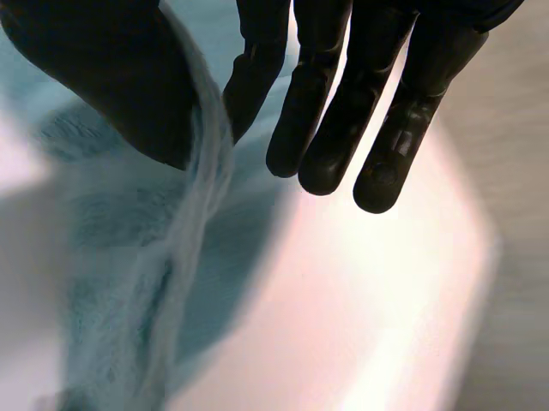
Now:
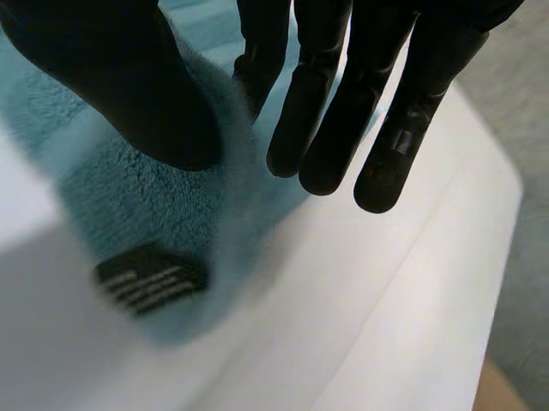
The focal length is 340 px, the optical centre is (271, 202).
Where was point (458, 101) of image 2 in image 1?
[444, 163]
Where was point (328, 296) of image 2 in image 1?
[288, 386]
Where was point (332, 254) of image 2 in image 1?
[298, 341]
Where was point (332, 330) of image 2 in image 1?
out of view
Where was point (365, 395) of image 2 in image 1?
out of view
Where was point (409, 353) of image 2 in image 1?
out of view
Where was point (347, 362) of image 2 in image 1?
out of view
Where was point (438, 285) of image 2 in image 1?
[399, 366]
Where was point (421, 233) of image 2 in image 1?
[389, 311]
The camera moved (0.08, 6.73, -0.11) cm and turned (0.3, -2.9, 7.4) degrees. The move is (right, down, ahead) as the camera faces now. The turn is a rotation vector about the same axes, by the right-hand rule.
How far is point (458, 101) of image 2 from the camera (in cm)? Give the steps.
In image 1: (444, 163)
Lens distortion: small
With the camera's turn undone = (444, 163) rotated by (-0.3, 2.9, -7.4) degrees = (459, 140)
Disparity in y = 140 − 101 = 39 px
Pixels from centre = 140 − 202 = -62 px
Depth = (focal length × move down − pixels from centre × move ahead) / disparity = (340 × 6.73 − (-62) × (-0.11)) / 39 = (2288.2 − 6.82) / 39 = 2281.38 / 39 = 58.5 cm
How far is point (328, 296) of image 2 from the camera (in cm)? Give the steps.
In image 1: (288, 386)
Lens distortion: small
With the camera's turn undone = (288, 386) rotated by (-0.3, 2.9, -7.4) degrees = (329, 384)
Disparity in y = 384 − 296 = 88 px
Pixels from centre = 384 − 202 = 182 px
Depth = (focal length × move down − pixels from centre × move ahead) / disparity = (340 × 6.73 − 182 × (-0.11)) / 88 = (2288.2 − (-20.02)) / 88 = 2308.22 / 88 = 26.2 cm
